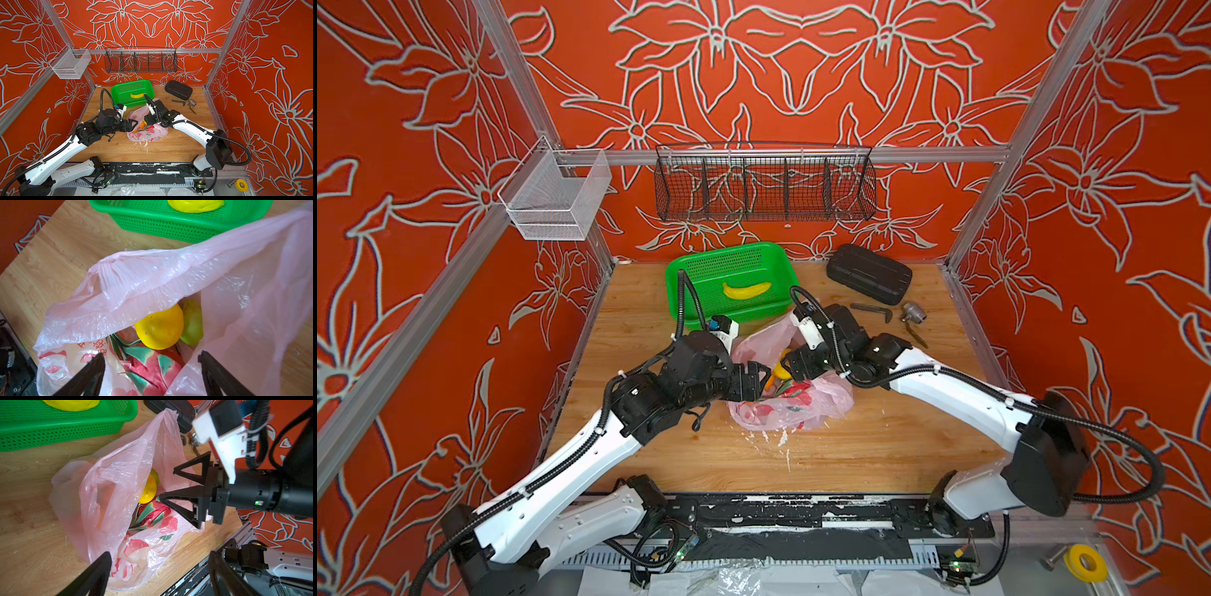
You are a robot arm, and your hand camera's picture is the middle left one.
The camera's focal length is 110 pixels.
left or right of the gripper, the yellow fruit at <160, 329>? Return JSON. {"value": "right"}
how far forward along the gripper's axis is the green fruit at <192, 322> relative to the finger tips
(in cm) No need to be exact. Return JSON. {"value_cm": 8}
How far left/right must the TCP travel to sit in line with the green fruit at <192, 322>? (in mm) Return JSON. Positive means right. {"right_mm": 68}
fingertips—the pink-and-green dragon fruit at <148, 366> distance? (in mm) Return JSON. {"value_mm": 84}
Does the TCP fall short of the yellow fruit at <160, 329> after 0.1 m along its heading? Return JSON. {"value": false}
